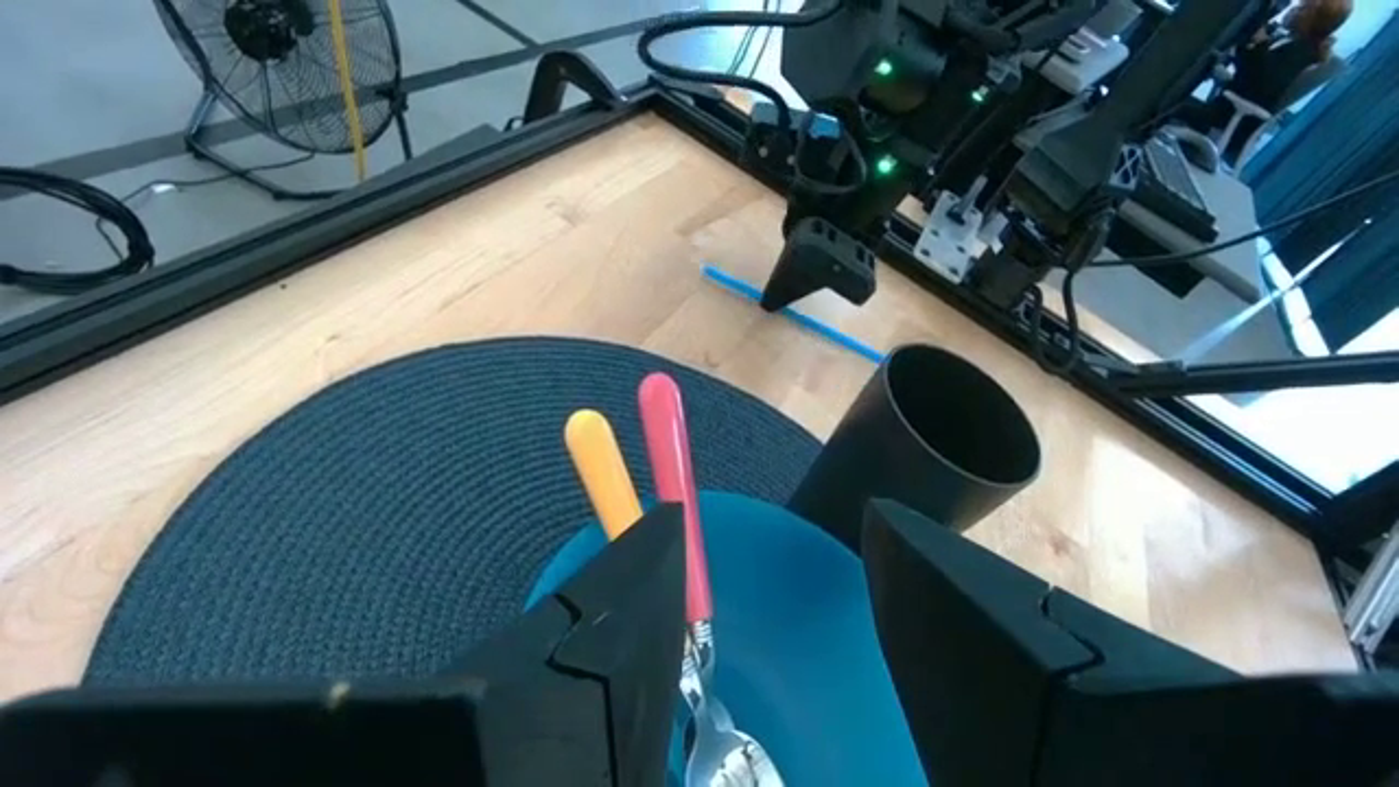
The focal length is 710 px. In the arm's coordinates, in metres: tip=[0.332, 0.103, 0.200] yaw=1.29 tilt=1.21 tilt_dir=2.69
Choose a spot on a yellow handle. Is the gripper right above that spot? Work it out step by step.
Yellow handle: at (591, 438)
Spot straight below the gripper: below the image
Offset right in the image ≈ -0.010 m
Offset up in the image ≈ 0.111 m
Image right, in the arm's axes = (cos(yaw), sin(yaw)) = (cos(1.29), sin(1.29)) = (0.277, 0.961)
Image up, in the arm's axes = (-sin(yaw), cos(yaw)) = (-0.961, 0.277)
Move = offset right × image right + offset up × image up = -0.010 × (0.277, 0.961) + 0.111 × (-0.961, 0.277) = (-0.109, 0.021) m
New position = tip + move = (0.332, 0.103) + (-0.109, 0.021) = (0.223, 0.124) m
Distance to move = √((-0.109)² + 0.021²) = 0.111 m
Lined up (within 0.02 m)? 0.111 ≥ 0.02, so no
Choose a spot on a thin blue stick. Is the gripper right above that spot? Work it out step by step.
Thin blue stick: at (715, 274)
Spot straight below the gripper: below the image
Offset right in the image ≈ 0.078 m
Offset up in the image ≈ 0.388 m
Image right, in the arm's axes = (cos(yaw), sin(yaw)) = (cos(1.29), sin(1.29)) = (0.277, 0.961)
Image up, in the arm's axes = (-sin(yaw), cos(yaw)) = (-0.961, 0.277)
Move = offset right × image right + offset up × image up = 0.078 × (0.277, 0.961) + 0.388 × (-0.961, 0.277) = (-0.351, 0.182) m
New position = tip + move = (0.332, 0.103) + (-0.351, 0.182) = (-0.019, 0.285) m
Distance to move = √((-0.351)² + 0.182²) = 0.395 m
Lined up (within 0.02 m)? 0.395 ≥ 0.02, so no
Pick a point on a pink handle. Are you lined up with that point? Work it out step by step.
Pink handle: at (663, 412)
Spot straight below the gripper: below the image
Offset right in the image ≈ 0.015 m
Offset up in the image ≈ 0.130 m
Image right, in the arm's axes = (cos(yaw), sin(yaw)) = (cos(1.29), sin(1.29)) = (0.277, 0.961)
Image up, in the arm's axes = (-sin(yaw), cos(yaw)) = (-0.961, 0.277)
Move = offset right × image right + offset up × image up = 0.015 × (0.277, 0.961) + 0.130 × (-0.961, 0.277) = (-0.121, 0.050) m
New position = tip + move = (0.332, 0.103) + (-0.121, 0.050) = (0.211, 0.153) m
Distance to move = √((-0.121)² + 0.050²) = 0.131 m
Lined up (within 0.02 m)? 0.131 ≥ 0.02, so no
